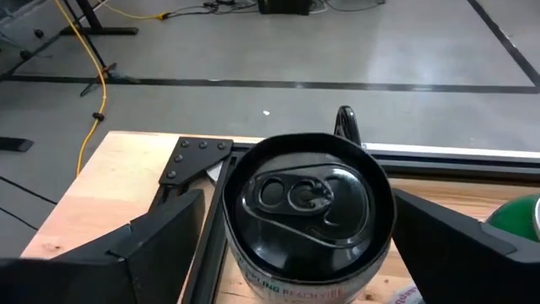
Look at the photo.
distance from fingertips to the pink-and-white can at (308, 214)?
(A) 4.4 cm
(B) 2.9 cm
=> B
